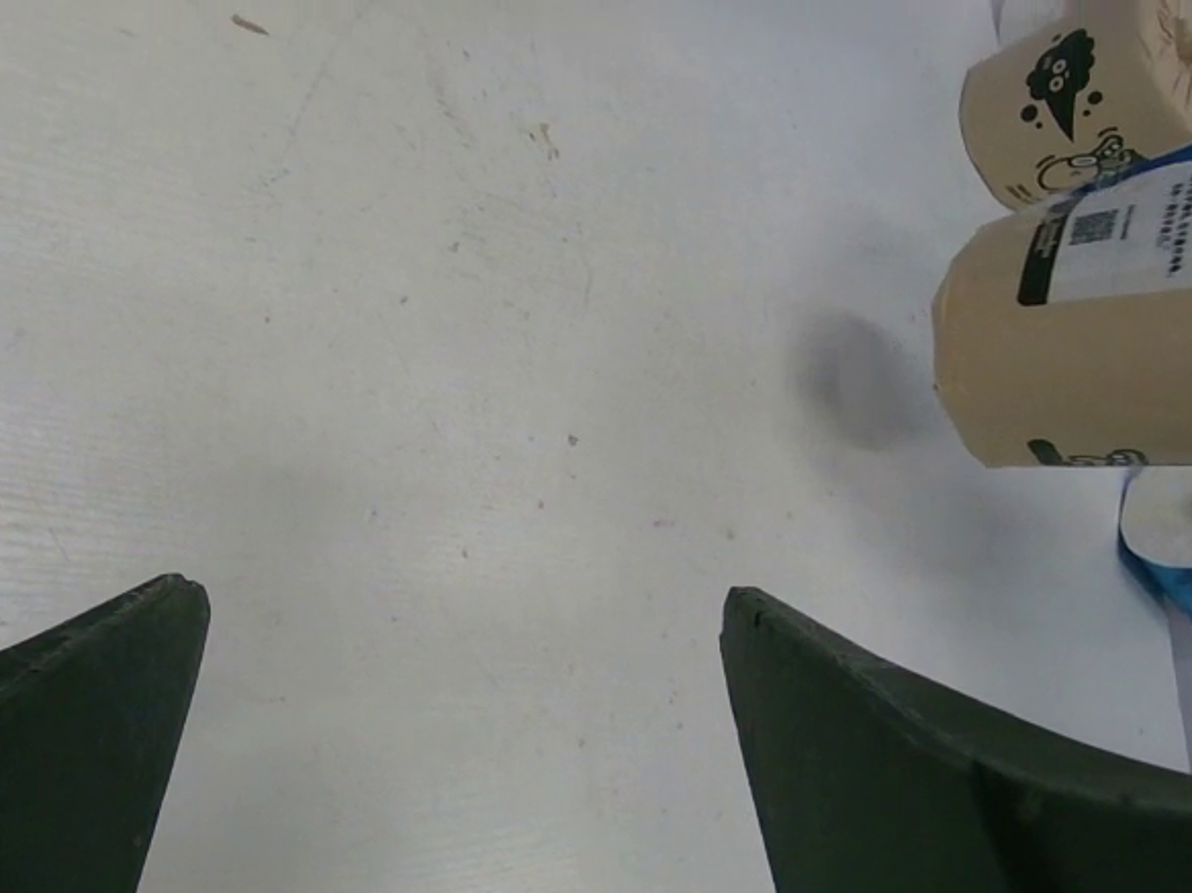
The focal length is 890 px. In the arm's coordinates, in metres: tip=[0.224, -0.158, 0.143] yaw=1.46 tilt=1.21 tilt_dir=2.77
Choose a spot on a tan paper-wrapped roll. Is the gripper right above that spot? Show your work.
Tan paper-wrapped roll: pixel (1129, 338)
Spot straight below the gripper: (209, 648)
Error right in the image ≈ 0.269 m
Error up in the image ≈ 0.114 m
Image right, in the arm's axes = (cos(yaw), sin(yaw)) = (cos(1.46), sin(1.46)) = (0.111, 0.994)
Image up, in the arm's axes = (-sin(yaw), cos(yaw)) = (-0.994, 0.111)
Move = error right × image right + error up × image up = 0.269 × (0.111, 0.994) + 0.114 × (-0.994, 0.111) = (-0.083, 0.280) m
Target = tip + move = (0.224, -0.158) + (-0.083, 0.280) = (0.141, 0.122) m
Distance to move = √((-0.083)² + 0.280²) = 0.292 m
Lined up (within 0.02 m)? 0.292 ≥ 0.02, so no
